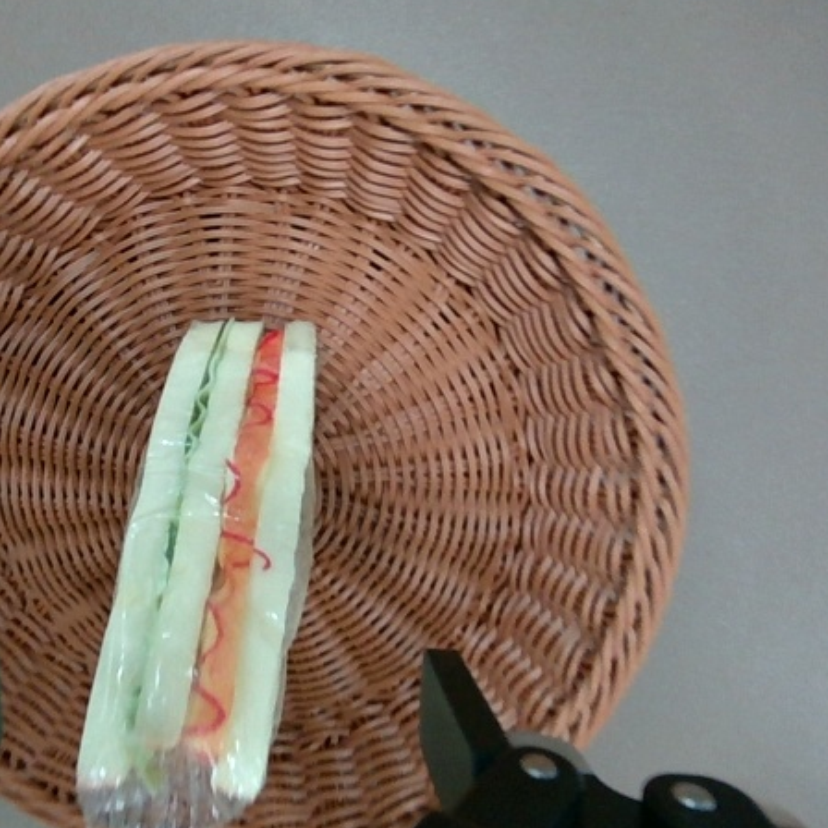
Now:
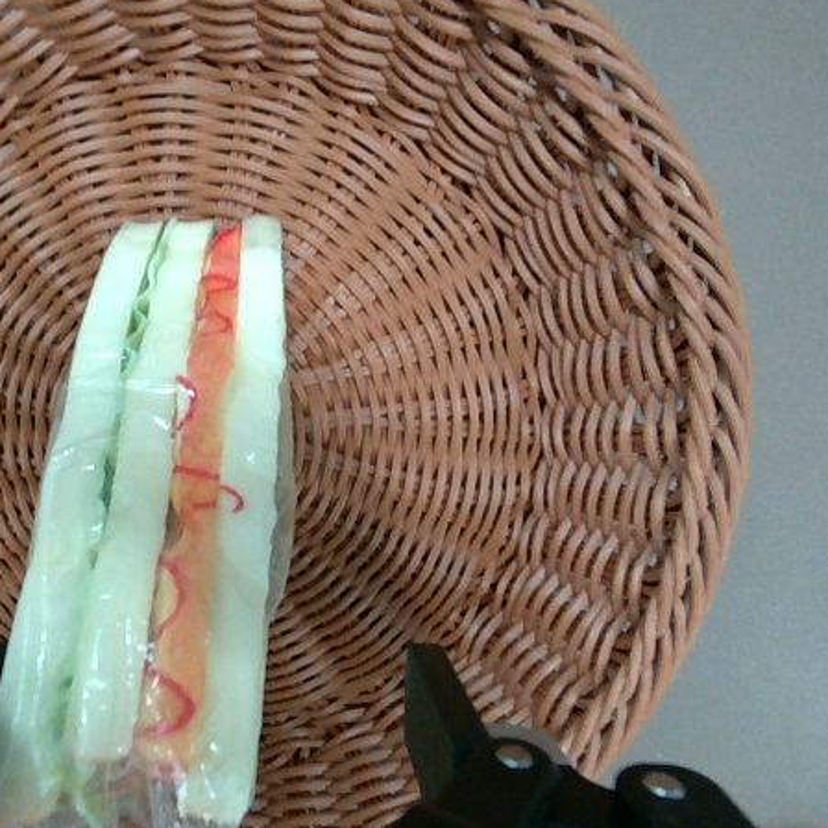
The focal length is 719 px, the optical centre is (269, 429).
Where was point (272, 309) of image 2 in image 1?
[303, 405]
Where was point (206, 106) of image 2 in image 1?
[254, 223]
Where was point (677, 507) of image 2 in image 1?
[629, 556]
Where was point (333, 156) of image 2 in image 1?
[358, 264]
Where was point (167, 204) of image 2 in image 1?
[222, 304]
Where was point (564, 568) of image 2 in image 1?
[545, 596]
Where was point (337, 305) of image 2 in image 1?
[361, 386]
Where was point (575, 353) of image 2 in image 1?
[555, 424]
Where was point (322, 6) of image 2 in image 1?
[349, 156]
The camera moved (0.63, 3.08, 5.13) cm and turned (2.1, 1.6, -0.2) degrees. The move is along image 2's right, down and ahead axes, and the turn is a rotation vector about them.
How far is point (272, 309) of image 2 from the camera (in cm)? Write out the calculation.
In image 1: (303, 405)
Lens distortion: small
With the camera's turn undone = (303, 405) rotated by (-2.1, -1.6, 0.2) degrees = (283, 431)
Shift in y = 431 - 309 = 122 px
Pixels from centre = 431 - 429 = 2 px
Depth = (focal length * move down - pixels from centre * move ahead) / shift = (719 * 3.08 - 2 * 5.13) / 122 = (2214.52 - 10.26) / 122 = 2204.26 / 122 = 18.1 cm
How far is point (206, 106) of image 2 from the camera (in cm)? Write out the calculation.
In image 1: (254, 223)
Lens distortion: small
With the camera's turn undone = (254, 223) rotated by (-2.1, -1.6, 0.2) degrees = (235, 251)
Shift in y = 251 - 106 = 145 px
Pixels from centre = 251 - 429 = -178 px
Depth = (focal length * move down - pixels from centre * move ahead) / shift = (719 * 3.08 - (-178) * 5.13) / 145 = (2214.52 - (-913.14)) / 145 = 3127.66 / 145 = 21.6 cm
